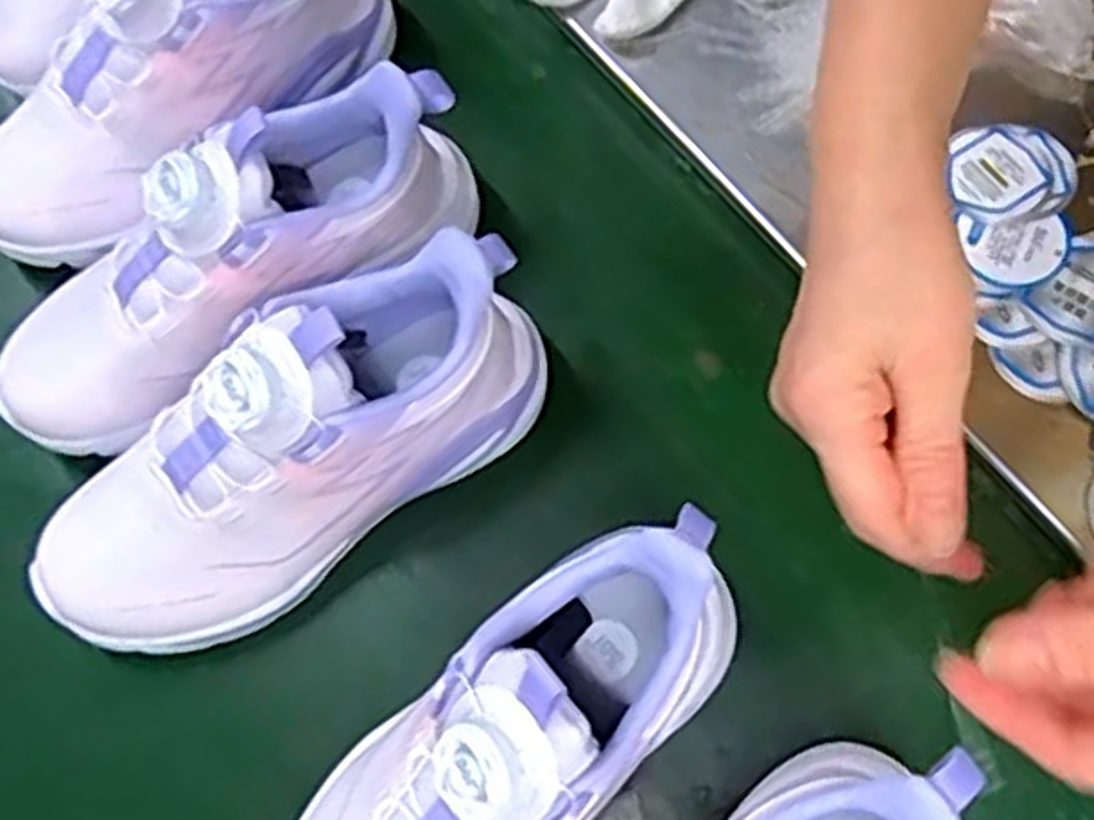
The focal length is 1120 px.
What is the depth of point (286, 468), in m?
0.379
